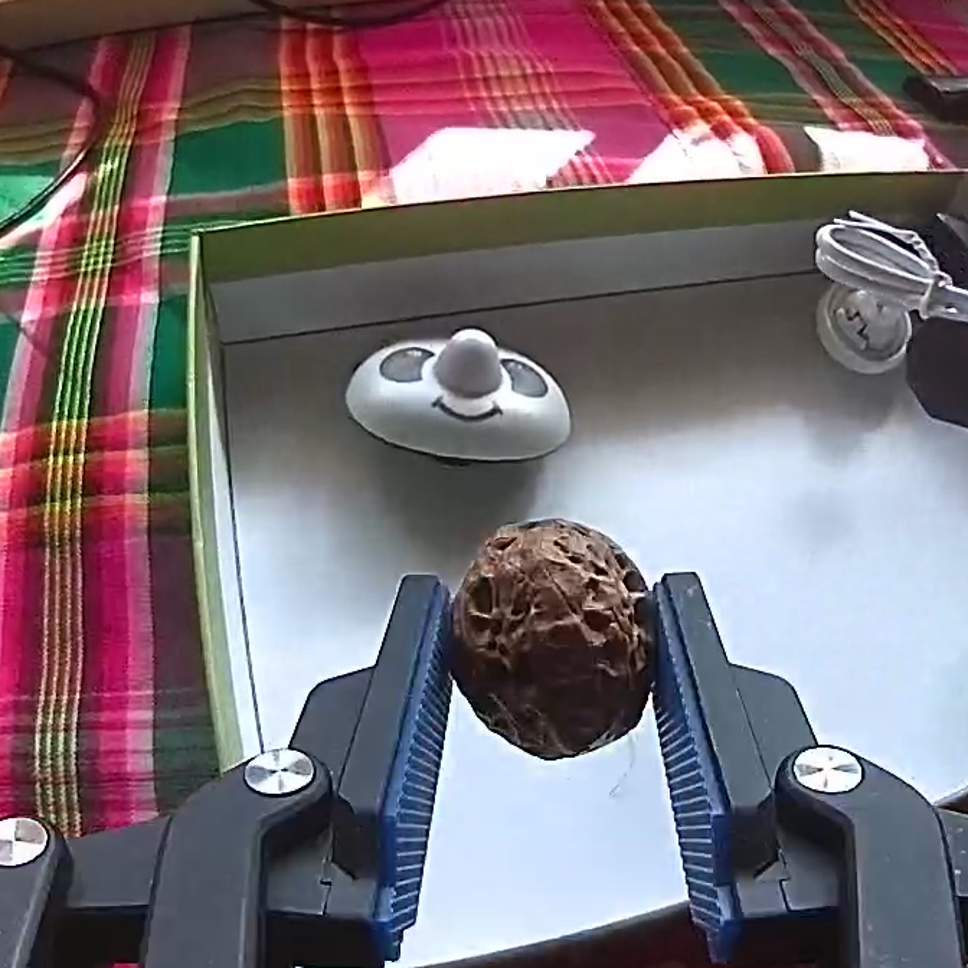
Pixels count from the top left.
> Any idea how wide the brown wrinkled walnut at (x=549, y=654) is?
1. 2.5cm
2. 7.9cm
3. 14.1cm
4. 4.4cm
1
